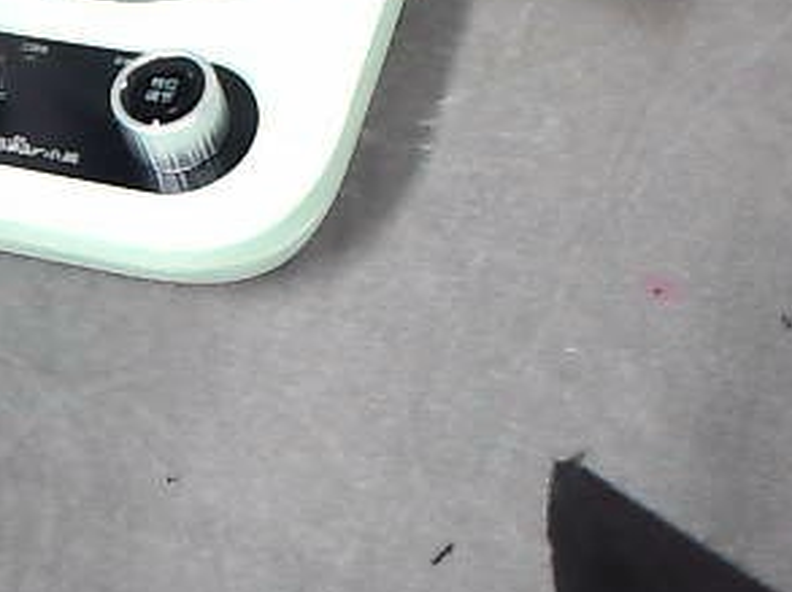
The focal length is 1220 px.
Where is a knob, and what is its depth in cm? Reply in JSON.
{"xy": [168, 98], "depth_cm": 36.2}
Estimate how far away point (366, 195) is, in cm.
41.7
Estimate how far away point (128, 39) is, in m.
0.401
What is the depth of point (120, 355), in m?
0.402
